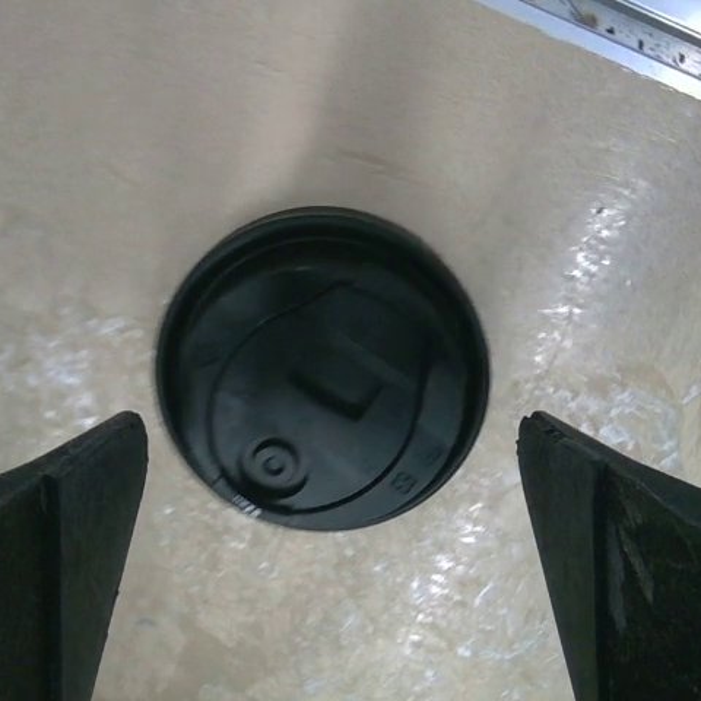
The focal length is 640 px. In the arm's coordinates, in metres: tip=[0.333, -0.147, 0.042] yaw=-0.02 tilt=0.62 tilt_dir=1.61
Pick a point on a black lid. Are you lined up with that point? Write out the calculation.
Black lid: at (320, 354)
Spot straight below the gripper: (335, 398)
Offset right in the picture ≈ -0.004 m
Offset up in the picture ≈ 0.012 m
Picture right, in the arm's axes = (cos(yaw), sin(yaw)) = (cos(-0.02), sin(-0.02)) = (1.000, -0.020)
Picture up, in the arm's axes = (-sin(yaw), cos(yaw)) = (0.020, 1.000)
Move = offset right × picture right + offset up × picture up = -0.004 × (1.000, -0.020) + 0.012 × (0.020, 1.000) = (-0.004, 0.012) m
Goal = tip + move = (0.333, -0.147) + (-0.004, 0.012) = (0.329, -0.135) m
Distance to move = √((-0.004)² + 0.012²) = 0.013 m
Lined up (within 0.02 m)? 0.013 < 0.02, so yes
